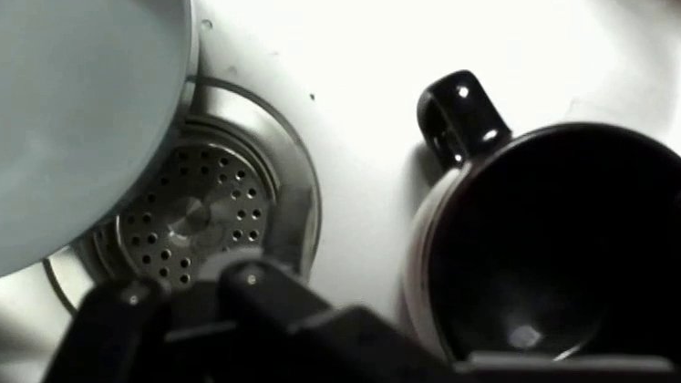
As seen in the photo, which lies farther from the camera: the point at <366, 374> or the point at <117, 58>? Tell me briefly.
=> Farther: the point at <117, 58>
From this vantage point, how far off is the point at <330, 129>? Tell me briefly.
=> Approximately 297 millimetres.
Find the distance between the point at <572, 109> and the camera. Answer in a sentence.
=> The camera is 296 millimetres from the point at <572, 109>.
